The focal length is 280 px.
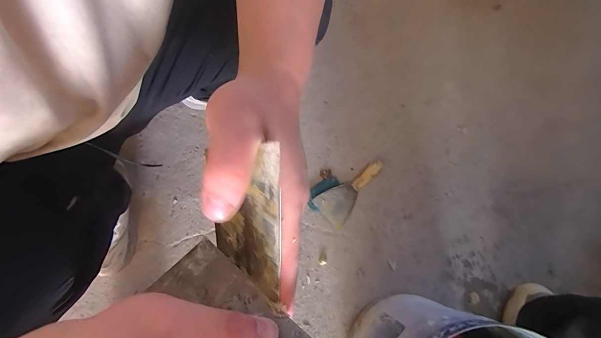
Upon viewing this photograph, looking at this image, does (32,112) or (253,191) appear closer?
(253,191)

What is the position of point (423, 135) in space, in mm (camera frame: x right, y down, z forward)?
(337, -91, 754)

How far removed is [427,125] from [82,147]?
0.807 m

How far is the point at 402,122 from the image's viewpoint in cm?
76.9

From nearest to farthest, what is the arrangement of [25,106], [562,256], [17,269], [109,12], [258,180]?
[258,180] → [25,106] → [109,12] → [17,269] → [562,256]

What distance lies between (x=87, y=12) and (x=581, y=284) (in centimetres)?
96.8

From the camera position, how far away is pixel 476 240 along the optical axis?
2.205 feet

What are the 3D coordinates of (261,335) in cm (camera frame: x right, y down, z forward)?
(-2.3, 9.7, 16.1)

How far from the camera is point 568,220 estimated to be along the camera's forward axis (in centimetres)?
66.5

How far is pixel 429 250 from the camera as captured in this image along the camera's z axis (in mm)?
665

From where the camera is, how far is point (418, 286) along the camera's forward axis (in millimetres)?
641

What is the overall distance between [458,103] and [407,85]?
152 mm

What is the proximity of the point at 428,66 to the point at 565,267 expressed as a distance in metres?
0.600

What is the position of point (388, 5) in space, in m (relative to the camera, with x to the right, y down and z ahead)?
(0.268, -0.499, 0.842)

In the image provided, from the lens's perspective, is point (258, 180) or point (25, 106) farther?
point (25, 106)

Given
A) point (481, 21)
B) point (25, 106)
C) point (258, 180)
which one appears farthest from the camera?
point (481, 21)

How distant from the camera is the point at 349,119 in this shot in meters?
0.767

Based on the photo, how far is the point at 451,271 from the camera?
656mm

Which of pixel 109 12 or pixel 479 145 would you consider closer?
pixel 109 12

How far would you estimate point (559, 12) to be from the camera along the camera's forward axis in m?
0.812

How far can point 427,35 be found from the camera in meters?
0.803

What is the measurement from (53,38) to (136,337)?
208 millimetres

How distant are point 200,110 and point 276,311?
701 millimetres
